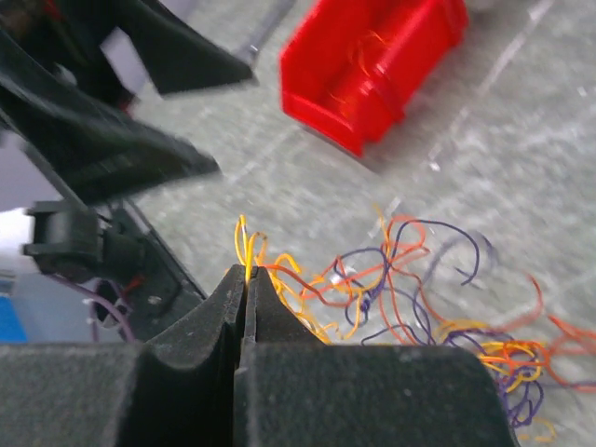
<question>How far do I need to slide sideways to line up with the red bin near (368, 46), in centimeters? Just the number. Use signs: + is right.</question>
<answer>+12.1</answer>
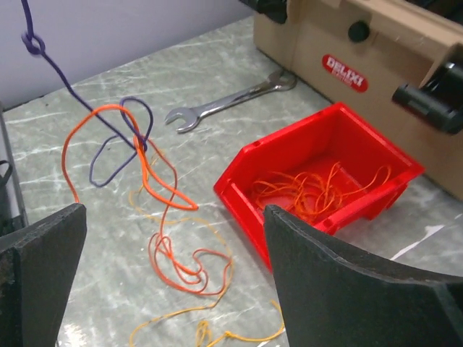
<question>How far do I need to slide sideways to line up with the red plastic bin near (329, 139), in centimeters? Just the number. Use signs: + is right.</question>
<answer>+19.1</answer>
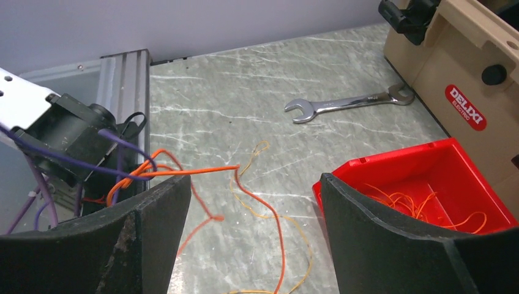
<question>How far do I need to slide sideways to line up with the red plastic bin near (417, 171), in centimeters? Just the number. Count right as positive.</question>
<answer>+21.4</answer>
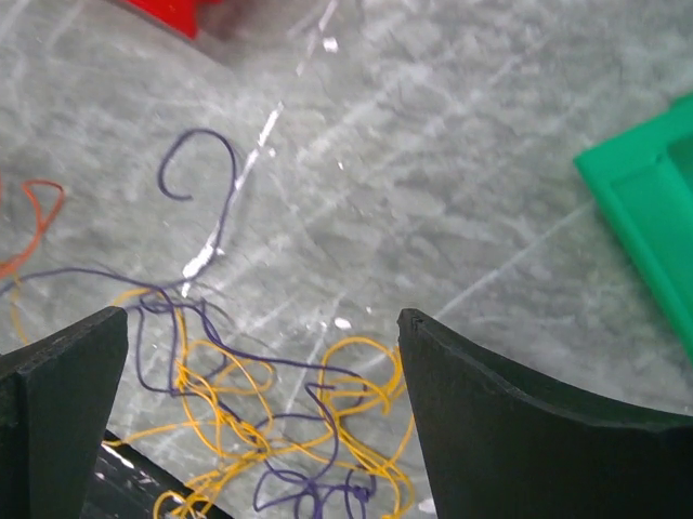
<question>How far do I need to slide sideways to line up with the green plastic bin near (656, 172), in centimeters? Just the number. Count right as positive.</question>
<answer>+14.4</answer>
